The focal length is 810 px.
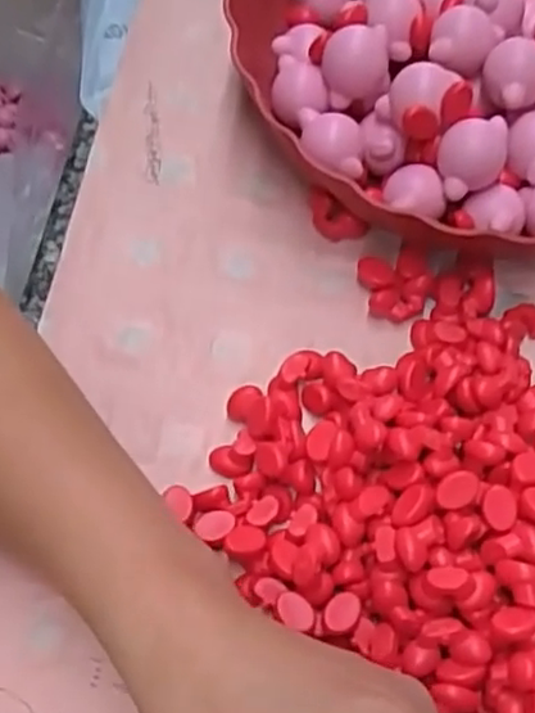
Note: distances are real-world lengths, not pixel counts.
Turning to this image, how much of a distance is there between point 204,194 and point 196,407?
0.110 meters

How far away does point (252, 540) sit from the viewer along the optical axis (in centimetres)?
30.6

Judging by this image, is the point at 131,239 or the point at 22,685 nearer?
the point at 22,685

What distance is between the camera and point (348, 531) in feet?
0.999

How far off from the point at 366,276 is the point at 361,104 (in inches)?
3.10

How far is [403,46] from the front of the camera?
1.286ft

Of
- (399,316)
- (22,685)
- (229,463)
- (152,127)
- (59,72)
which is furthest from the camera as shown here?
(59,72)

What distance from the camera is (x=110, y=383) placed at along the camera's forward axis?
35.5 cm

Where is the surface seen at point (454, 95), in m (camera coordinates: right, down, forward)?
(0.080, -0.109, 0.358)

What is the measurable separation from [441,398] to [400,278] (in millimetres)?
64

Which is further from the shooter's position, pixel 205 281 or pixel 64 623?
pixel 205 281

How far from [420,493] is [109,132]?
241 millimetres

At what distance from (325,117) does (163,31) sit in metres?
0.115

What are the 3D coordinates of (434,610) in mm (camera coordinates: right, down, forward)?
(61, 93, 285)

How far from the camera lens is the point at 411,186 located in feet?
1.211

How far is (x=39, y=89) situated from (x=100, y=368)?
90.5 centimetres

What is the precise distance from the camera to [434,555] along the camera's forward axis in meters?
0.290

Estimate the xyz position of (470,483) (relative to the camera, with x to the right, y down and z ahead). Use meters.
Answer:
(0.076, 0.048, 0.298)

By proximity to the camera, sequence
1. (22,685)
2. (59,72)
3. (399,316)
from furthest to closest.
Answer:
1. (59,72)
2. (399,316)
3. (22,685)

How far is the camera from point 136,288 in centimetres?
37.3

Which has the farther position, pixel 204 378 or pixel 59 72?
pixel 59 72

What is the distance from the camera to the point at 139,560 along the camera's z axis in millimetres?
250

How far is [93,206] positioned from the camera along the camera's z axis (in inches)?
15.88
